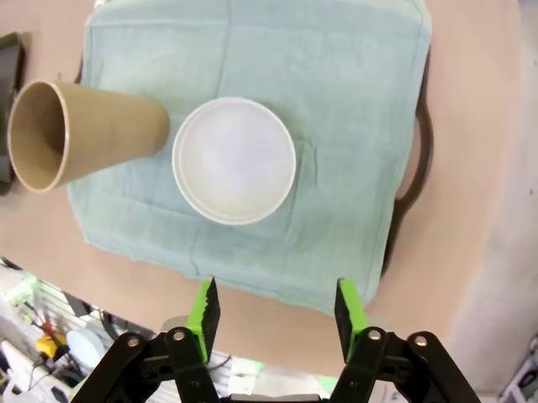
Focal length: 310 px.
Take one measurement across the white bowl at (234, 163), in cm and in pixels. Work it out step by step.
Physical size ≈ 11.3 cm
Edge pixels: (234, 97), (234, 224)
Apparent size = 224 - 97 = 127 px
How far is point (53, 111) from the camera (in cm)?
21.3
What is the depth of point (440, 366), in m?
0.08
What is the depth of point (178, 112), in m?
0.31
